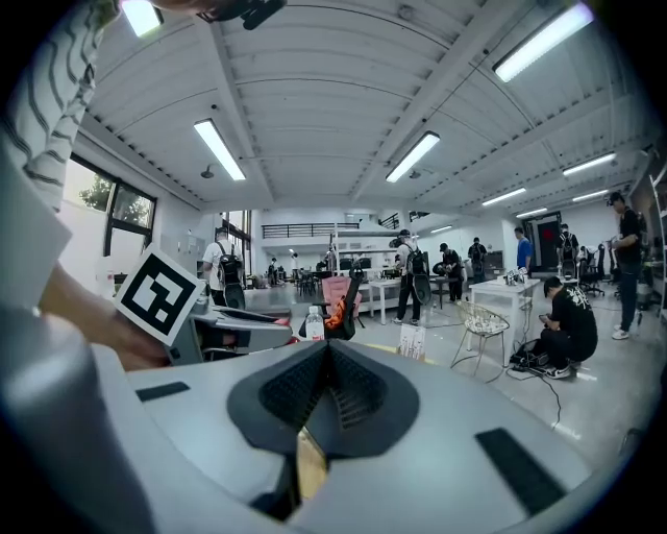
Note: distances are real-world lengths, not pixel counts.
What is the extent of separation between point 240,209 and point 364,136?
3199 millimetres

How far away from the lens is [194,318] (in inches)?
4.52

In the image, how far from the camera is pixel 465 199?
3694 millimetres

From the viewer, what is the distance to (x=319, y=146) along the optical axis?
82.12 inches

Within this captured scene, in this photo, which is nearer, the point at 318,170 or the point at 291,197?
the point at 318,170

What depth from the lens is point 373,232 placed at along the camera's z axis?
139.54 inches

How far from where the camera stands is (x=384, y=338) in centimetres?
219.0

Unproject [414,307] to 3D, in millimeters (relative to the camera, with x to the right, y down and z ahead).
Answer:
(1422, 733, 2537)

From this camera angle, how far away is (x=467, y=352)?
141.8 centimetres

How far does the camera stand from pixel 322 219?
185.19 inches

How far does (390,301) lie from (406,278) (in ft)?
4.358

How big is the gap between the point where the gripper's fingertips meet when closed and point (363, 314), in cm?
352.1

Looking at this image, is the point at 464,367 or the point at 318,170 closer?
the point at 464,367

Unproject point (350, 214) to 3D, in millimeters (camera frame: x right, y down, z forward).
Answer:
(557, -1602, 4809)

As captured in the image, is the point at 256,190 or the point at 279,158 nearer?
the point at 279,158

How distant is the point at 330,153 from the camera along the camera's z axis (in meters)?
2.281

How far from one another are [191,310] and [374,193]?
4318 millimetres

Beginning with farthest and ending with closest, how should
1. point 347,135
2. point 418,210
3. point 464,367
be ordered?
1. point 418,210
2. point 347,135
3. point 464,367

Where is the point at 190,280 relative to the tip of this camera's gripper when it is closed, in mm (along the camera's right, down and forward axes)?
(-119, -40, 5)

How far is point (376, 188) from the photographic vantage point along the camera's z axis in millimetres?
3503

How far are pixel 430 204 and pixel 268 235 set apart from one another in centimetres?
501.4

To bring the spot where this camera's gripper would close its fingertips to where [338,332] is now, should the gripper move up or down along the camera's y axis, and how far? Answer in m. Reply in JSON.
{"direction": "down", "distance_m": 0.647}

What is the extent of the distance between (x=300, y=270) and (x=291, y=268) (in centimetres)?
34.9

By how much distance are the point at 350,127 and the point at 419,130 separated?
3.241 feet

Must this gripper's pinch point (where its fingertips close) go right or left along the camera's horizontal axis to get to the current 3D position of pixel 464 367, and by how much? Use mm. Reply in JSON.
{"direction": "right", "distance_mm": 1377}

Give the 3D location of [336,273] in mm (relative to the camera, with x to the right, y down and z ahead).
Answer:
(71, 194, 3582)

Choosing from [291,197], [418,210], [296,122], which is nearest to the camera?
[296,122]
